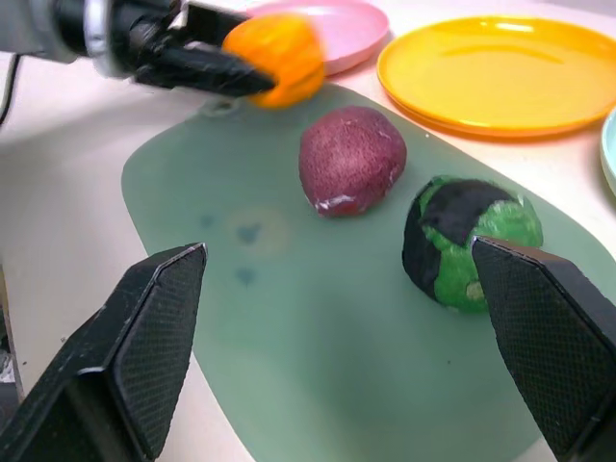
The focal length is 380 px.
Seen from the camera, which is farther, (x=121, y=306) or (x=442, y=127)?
(x=442, y=127)

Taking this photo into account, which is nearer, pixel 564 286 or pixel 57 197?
pixel 564 286

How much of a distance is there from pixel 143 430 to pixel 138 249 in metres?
0.190

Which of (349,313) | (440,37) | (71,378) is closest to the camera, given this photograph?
(71,378)

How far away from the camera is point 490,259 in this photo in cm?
9.1

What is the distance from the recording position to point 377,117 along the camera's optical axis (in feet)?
0.699

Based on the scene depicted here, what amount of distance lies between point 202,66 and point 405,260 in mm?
174

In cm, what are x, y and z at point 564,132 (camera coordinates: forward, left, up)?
(26.8, -18.5, 7.0)

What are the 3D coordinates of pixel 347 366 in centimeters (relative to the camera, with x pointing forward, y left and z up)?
(17.0, -2.0, -6.1)

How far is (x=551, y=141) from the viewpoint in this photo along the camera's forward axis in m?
0.262

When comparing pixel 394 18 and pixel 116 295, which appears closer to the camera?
pixel 116 295

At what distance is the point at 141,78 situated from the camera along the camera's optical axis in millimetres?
251

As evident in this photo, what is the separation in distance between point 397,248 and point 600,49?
0.270 meters

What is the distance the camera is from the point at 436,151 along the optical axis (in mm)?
265

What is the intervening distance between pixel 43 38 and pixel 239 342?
0.778 ft

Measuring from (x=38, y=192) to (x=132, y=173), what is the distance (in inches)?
3.00

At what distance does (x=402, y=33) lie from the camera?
0.412 m

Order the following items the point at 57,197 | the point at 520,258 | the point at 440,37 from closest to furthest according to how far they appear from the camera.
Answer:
the point at 520,258 → the point at 57,197 → the point at 440,37

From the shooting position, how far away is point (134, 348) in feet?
0.198

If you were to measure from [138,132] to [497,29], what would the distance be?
357mm

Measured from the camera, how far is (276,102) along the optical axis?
0.271 metres

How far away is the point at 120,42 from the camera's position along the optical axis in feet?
0.788

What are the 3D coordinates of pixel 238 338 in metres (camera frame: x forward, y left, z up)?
(0.186, 0.032, -0.053)
